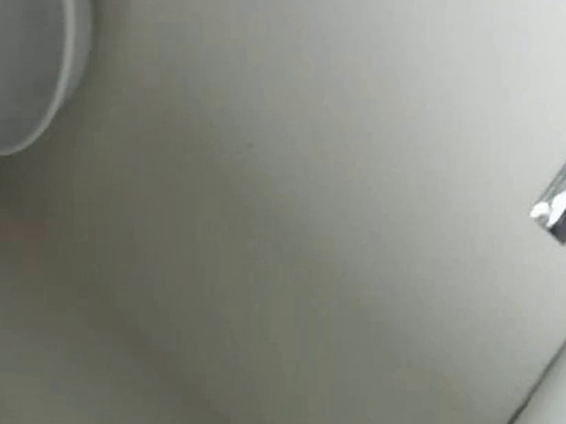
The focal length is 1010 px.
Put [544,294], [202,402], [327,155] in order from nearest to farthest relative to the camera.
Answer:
[544,294] < [327,155] < [202,402]

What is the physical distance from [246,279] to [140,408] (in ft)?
0.273

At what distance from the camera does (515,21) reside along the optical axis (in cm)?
36.5

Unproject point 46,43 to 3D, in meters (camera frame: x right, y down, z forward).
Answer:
(-0.114, -0.082, 0.541)

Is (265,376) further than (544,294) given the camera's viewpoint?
Yes

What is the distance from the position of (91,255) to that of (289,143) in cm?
15.4

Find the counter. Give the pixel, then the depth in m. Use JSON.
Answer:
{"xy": [352, 77], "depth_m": 0.419}

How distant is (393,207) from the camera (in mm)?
413

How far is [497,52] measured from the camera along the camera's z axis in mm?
371

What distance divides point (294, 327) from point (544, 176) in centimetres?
14.6

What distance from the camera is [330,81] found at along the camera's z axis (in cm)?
42.8

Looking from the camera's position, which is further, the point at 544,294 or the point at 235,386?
the point at 235,386

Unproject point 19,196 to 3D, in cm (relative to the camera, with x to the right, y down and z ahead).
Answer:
(-13.9, -0.7, 58.6)

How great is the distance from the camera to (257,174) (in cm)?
46.3

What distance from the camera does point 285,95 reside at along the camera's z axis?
445 millimetres

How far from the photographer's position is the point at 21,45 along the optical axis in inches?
21.91

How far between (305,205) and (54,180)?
6.86 inches

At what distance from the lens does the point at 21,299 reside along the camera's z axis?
1.751ft
